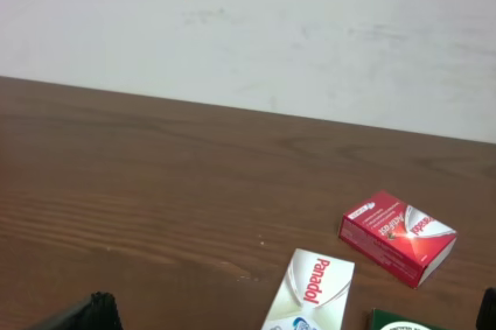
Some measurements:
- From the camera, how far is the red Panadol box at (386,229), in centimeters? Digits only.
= 34.5
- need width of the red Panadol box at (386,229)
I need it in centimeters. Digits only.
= 8.9
